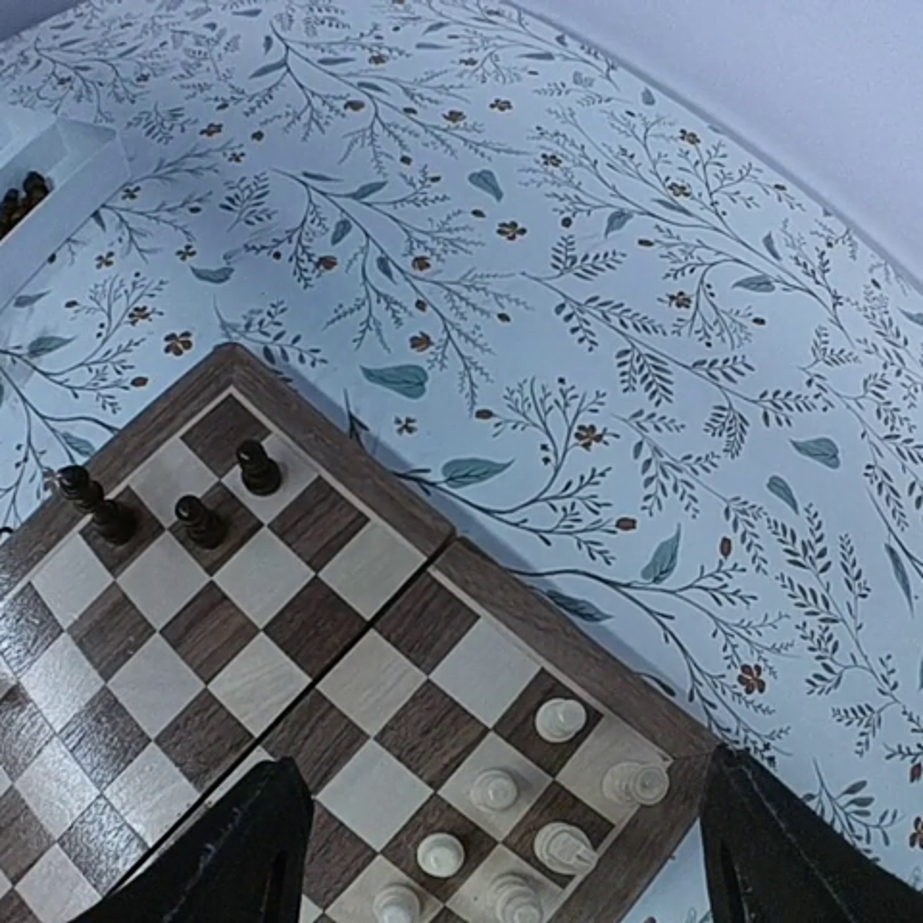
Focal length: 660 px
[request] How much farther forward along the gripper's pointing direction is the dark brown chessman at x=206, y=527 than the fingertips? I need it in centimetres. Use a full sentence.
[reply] The forward distance from the fingertips along the approach axis to the dark brown chessman at x=206, y=527 is 13.9 centimetres.
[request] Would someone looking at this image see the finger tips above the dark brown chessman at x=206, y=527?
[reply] No.
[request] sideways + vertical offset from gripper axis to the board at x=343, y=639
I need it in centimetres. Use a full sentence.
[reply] To line the gripper up with the board at x=343, y=639 in its own frame, it should move 5.6 centimetres to the left and 7.2 centimetres down.
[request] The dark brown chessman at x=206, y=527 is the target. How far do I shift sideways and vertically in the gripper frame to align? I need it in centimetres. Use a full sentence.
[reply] The in-plane displacement from the gripper axis to the dark brown chessman at x=206, y=527 amounts to 11.1 centimetres to the left and 3.7 centimetres down.
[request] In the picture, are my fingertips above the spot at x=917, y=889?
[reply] Yes.
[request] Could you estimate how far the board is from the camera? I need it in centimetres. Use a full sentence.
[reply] The z-distance from the camera to the board is 23.2 centimetres.
